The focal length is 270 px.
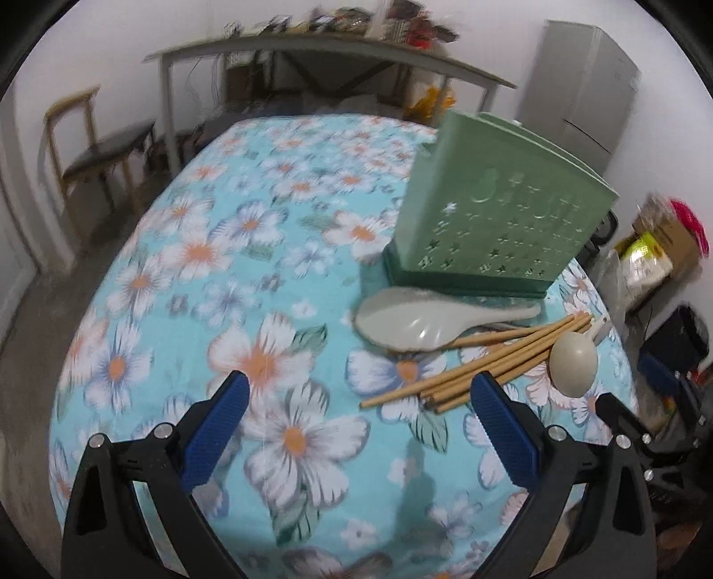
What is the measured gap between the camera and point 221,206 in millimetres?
232

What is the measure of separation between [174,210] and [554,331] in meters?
0.375

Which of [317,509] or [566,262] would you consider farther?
[566,262]

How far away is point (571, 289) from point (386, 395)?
10.49 inches

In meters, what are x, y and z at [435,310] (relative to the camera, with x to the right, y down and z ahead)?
(0.052, 0.007, 0.177)

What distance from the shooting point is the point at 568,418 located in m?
0.150

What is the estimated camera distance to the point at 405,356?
0.544 feet

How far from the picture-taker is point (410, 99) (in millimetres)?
1444

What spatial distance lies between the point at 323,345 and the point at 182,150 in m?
1.526

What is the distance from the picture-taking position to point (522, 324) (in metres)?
0.203

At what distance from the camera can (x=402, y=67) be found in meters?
1.167

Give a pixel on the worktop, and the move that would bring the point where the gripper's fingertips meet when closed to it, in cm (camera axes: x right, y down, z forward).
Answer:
[178, 276], offset (-13.2, -5.2, 4.2)

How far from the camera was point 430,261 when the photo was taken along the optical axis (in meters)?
0.182

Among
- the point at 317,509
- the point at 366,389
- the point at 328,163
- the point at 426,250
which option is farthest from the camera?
the point at 328,163

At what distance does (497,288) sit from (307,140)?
34.8 cm

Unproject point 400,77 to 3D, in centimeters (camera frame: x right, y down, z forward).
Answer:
(26.0, -133.1, 122.8)

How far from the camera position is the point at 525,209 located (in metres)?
0.149

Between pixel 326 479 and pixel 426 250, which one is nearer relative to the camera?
pixel 326 479
